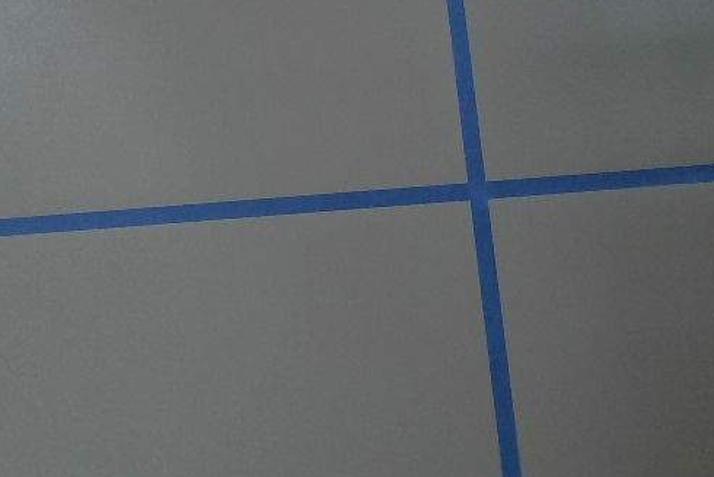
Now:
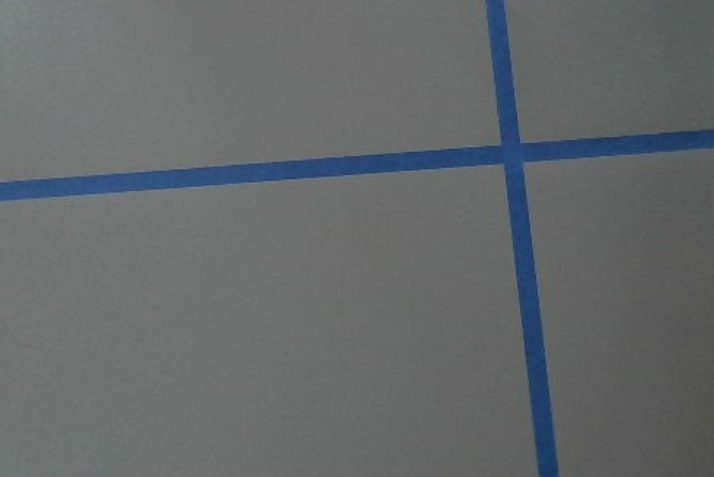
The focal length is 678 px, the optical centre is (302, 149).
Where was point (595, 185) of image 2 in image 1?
[555, 221]
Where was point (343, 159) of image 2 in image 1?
[320, 196]
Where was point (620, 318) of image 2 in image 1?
[579, 346]
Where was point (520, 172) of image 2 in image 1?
[486, 208]
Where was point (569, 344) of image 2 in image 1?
[532, 371]
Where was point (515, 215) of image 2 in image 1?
[480, 248]
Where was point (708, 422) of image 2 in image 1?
[664, 444]
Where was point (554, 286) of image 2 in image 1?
[517, 316]
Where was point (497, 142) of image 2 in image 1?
[464, 180]
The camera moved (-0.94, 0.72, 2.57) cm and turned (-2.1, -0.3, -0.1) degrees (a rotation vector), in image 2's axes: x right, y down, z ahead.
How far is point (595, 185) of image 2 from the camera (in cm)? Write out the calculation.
Same point in image 1: (555, 221)
Lens distortion: small
With the camera's turn undone = (555, 221) rotated by (2.1, 0.3, 0.1) degrees = (558, 197)
Shift in x = 558 - 595 = -37 px
Pixels from centre = 558 - 302 = 256 px
Depth = (focal length · move right - pixels from centre · move ahead) / shift = (678 · (-0.94) - 256 · 2.57) / (-37) = (-637.32 - 657.92) / (-37) = -1295.24 / (-37) = 35.0 cm
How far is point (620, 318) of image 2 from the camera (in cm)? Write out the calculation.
Same point in image 1: (579, 346)
Lens distortion: small
With the camera's turn undone = (579, 346) rotated by (2.1, 0.3, 0.1) degrees = (580, 320)
Shift in x = 580 - 620 = -40 px
Pixels from centre = 580 - 302 = 278 px
Depth = (focal length · move right - pixels from centre · move ahead) / shift = (678 · (-0.94) - 278 · 2.57) / (-40) = (-637.32 - 714.46) / (-40) = -1351.78 / (-40) = 33.8 cm
